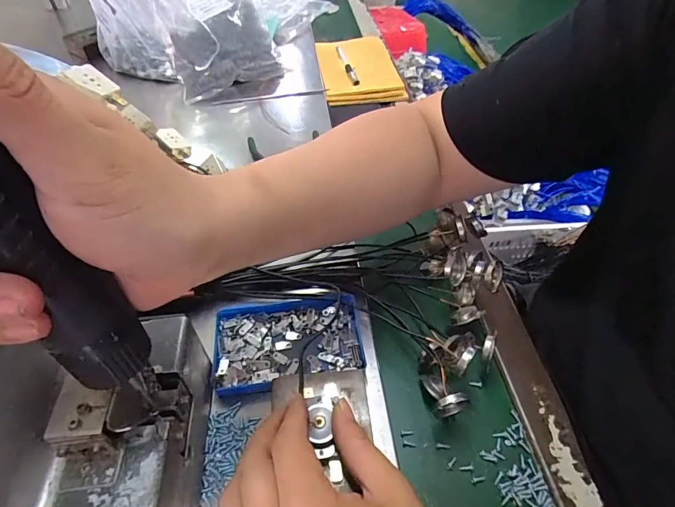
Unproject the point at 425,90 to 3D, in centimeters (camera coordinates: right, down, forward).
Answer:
(29.7, -55.0, 136.8)

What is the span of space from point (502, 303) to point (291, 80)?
497 millimetres

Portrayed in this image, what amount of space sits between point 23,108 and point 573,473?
35.9 cm

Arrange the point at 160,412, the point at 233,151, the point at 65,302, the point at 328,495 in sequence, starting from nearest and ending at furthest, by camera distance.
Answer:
the point at 65,302
the point at 328,495
the point at 160,412
the point at 233,151

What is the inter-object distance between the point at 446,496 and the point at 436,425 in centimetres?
4.8

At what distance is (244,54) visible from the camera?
0.62m

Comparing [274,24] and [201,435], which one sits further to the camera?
[274,24]

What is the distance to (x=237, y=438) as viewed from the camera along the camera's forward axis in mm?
280

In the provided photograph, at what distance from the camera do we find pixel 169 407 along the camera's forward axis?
223mm

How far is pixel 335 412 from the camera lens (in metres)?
0.24

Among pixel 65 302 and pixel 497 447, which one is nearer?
pixel 65 302

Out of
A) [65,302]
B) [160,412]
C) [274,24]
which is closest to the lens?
[65,302]

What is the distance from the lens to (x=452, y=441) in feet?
0.98

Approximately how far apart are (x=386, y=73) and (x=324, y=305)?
597 millimetres

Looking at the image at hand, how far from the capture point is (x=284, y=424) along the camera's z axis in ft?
0.75

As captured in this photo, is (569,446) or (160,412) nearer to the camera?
(160,412)

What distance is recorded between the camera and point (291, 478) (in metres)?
0.19

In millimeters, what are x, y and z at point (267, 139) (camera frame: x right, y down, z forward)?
(-120, -196, 698)

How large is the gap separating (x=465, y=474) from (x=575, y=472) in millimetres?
76

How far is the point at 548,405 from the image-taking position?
1.033 ft

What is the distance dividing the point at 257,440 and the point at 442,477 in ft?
0.47

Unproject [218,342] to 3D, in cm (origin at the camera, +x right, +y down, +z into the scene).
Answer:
(-9.4, 7.1, 32.3)

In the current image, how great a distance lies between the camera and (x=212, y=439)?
279 millimetres
